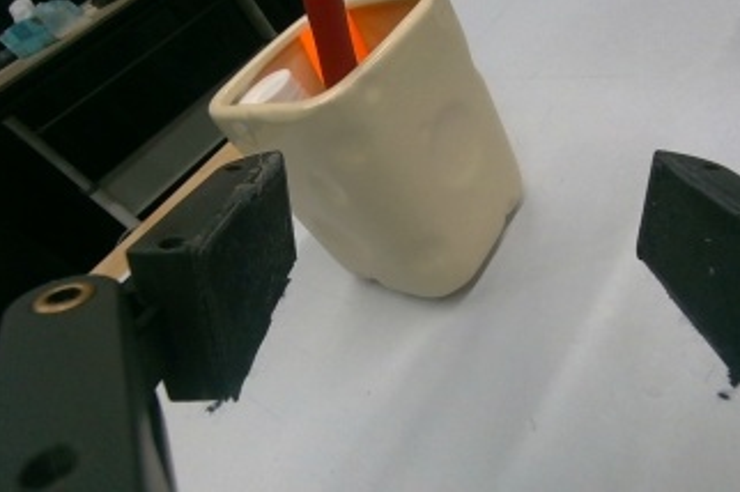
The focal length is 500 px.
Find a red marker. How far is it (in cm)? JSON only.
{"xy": [329, 12], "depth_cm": 14.1}
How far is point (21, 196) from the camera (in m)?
1.28
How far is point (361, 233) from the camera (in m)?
0.19
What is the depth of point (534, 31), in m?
0.36
